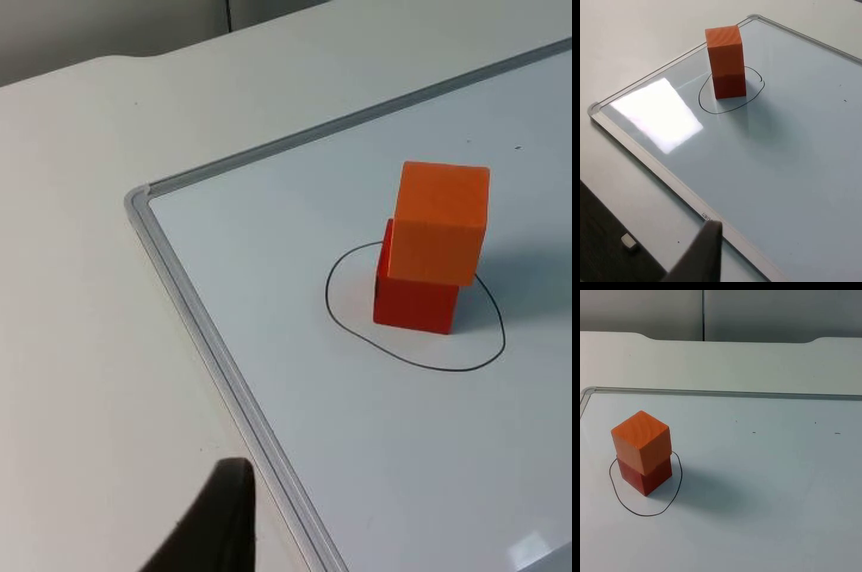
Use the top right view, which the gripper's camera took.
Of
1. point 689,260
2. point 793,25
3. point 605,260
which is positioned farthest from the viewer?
point 605,260

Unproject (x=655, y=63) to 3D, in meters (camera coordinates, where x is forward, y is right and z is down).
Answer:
(0.669, -0.118, -0.143)

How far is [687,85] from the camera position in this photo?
60.9 centimetres

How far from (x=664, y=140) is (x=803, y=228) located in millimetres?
234

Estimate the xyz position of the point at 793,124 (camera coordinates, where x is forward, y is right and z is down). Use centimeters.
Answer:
(52.3, 10.6, -2.4)

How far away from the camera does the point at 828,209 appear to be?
1.374 ft

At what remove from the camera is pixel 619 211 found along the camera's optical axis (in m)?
0.45

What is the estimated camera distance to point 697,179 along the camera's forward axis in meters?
0.47

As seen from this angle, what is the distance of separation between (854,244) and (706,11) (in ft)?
1.95

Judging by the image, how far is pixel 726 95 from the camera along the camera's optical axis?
56.8 cm

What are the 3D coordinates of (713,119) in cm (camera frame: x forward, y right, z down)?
(54.5, -1.1, -3.4)

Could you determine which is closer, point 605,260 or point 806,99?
point 806,99

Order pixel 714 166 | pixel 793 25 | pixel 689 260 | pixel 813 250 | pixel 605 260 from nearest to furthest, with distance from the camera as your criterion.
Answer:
1. pixel 689 260
2. pixel 813 250
3. pixel 714 166
4. pixel 793 25
5. pixel 605 260

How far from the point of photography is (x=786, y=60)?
2.091ft

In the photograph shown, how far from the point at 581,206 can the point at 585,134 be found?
949 mm

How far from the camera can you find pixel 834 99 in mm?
555

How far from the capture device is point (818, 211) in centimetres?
41.8

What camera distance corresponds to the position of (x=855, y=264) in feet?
1.21

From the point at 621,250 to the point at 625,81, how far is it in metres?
0.81

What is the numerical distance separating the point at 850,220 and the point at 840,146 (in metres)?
0.12

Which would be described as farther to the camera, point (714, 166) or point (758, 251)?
point (714, 166)

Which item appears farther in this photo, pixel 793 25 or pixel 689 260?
pixel 793 25

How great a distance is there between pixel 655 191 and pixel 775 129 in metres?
0.19
